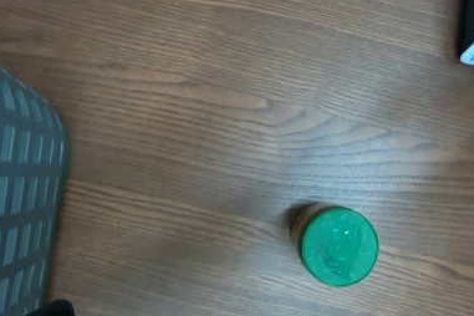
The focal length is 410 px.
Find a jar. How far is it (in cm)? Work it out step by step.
Location: (337, 246)
Endpoints: (311, 219), (367, 274)
Size in the image = sqrt((367 - 311)^2 + (274 - 219)^2) = 78 px
Real size ≈ 6.6 cm
Depth = focal length * real size / size in the image = 410 * 6.6 / 78 = 34.7 cm
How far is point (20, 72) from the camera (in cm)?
39.8
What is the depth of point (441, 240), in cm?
42.9
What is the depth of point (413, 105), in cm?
42.8
